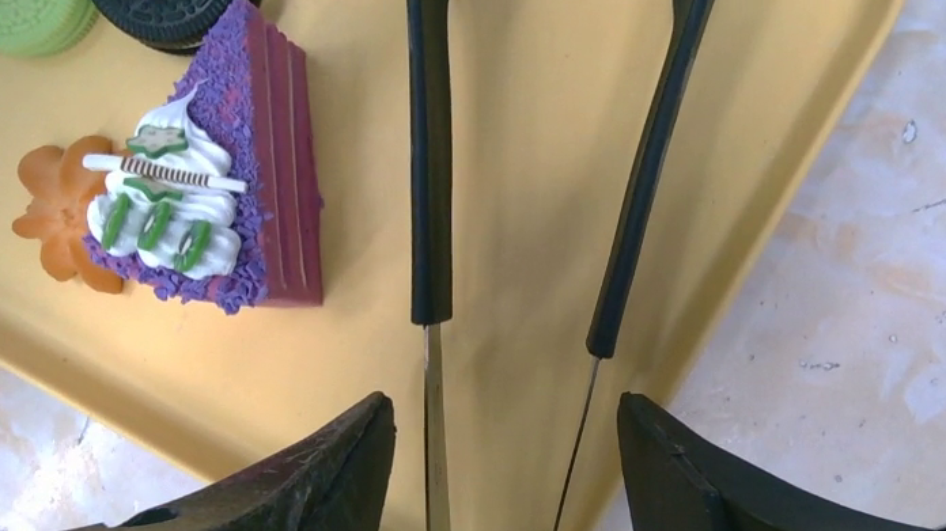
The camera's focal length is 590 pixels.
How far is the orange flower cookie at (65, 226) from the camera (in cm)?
16.9
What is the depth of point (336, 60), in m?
0.162
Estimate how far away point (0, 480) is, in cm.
19.1
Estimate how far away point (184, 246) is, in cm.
13.2
